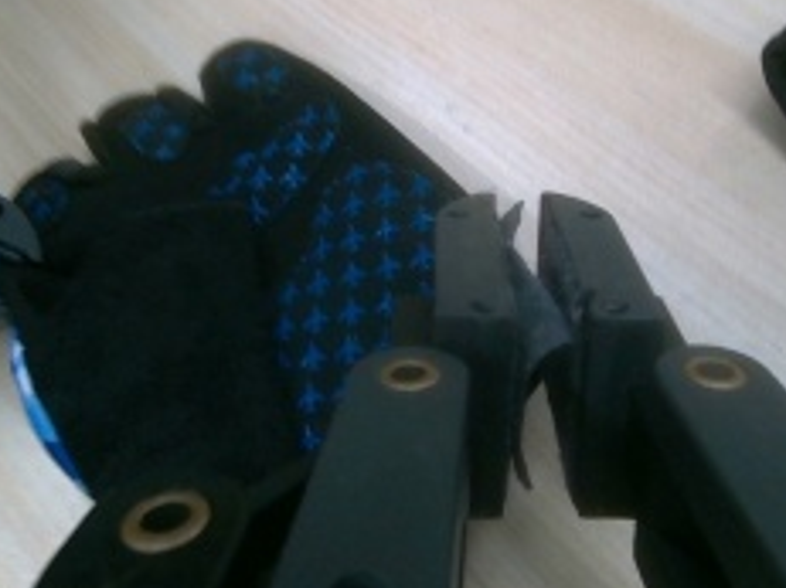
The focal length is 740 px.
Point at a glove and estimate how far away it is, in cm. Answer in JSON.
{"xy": [236, 236], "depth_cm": 13.6}
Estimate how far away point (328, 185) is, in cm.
12.7
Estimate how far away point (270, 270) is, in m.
0.131
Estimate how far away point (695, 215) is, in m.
0.136
